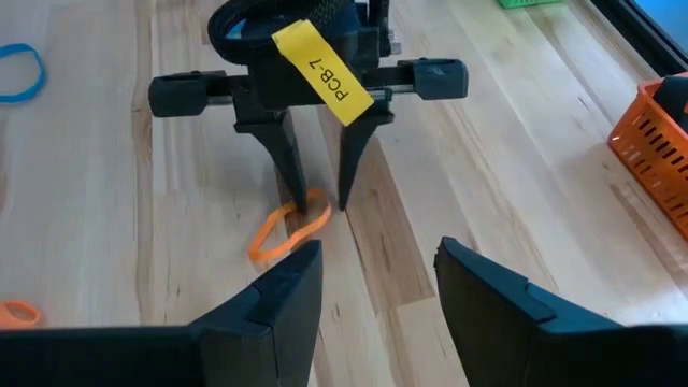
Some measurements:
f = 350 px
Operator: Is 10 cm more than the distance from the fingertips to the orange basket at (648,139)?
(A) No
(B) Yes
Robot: (A) No
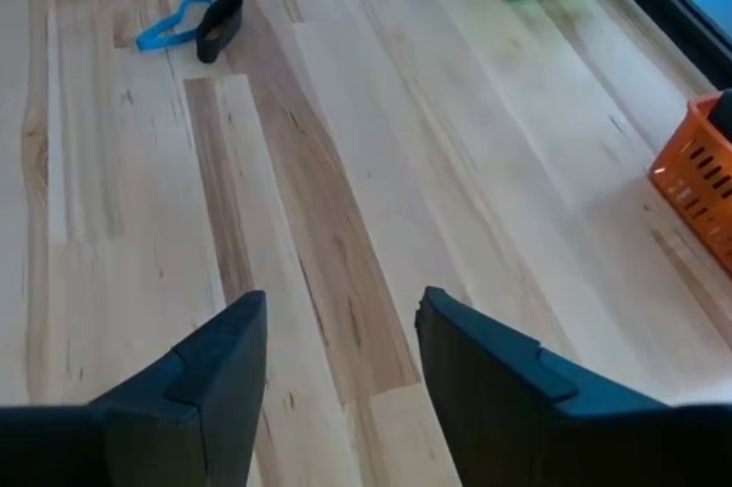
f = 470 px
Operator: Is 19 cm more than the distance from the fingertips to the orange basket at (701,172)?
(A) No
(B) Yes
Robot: (A) No
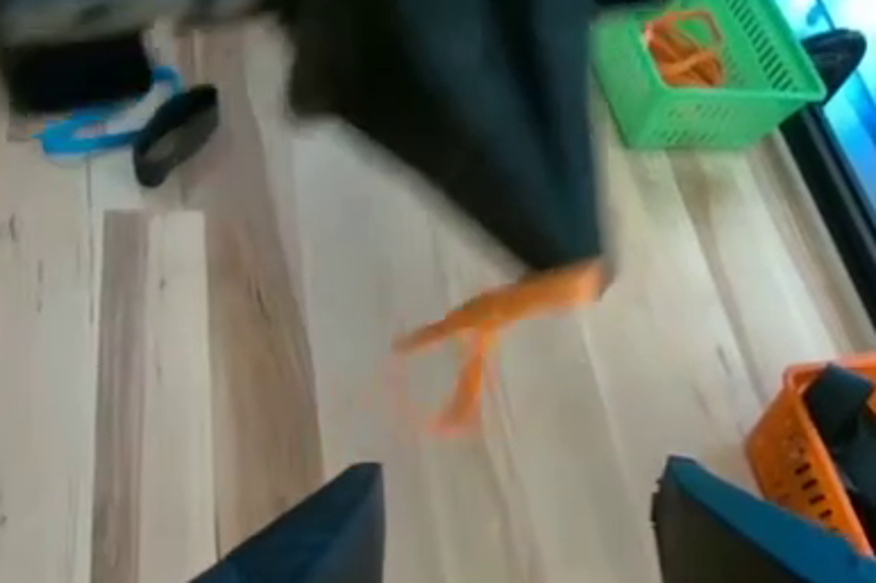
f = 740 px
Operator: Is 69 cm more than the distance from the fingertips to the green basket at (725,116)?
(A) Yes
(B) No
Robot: (A) Yes
